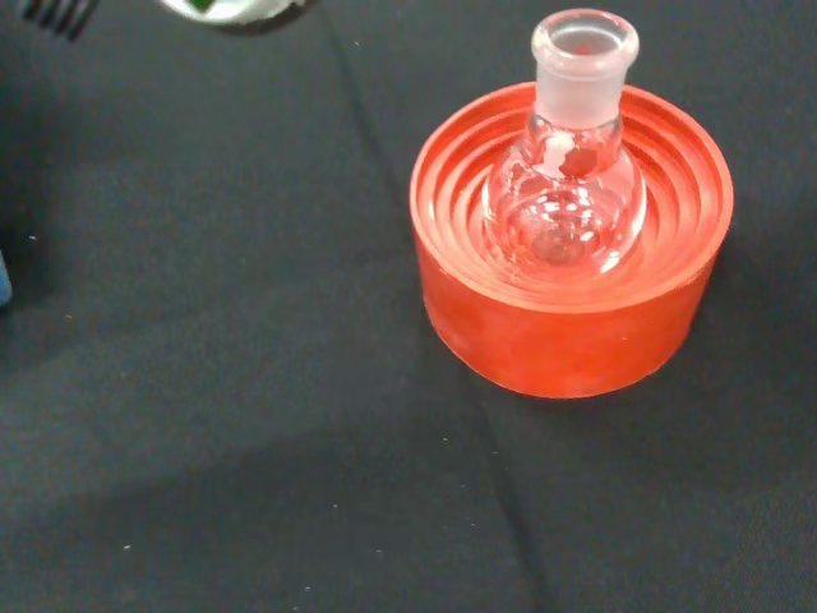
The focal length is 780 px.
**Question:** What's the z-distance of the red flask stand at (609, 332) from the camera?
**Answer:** 219 mm

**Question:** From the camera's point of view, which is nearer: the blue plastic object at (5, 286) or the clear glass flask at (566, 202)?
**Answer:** the clear glass flask

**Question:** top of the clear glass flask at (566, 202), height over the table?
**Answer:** 97 mm

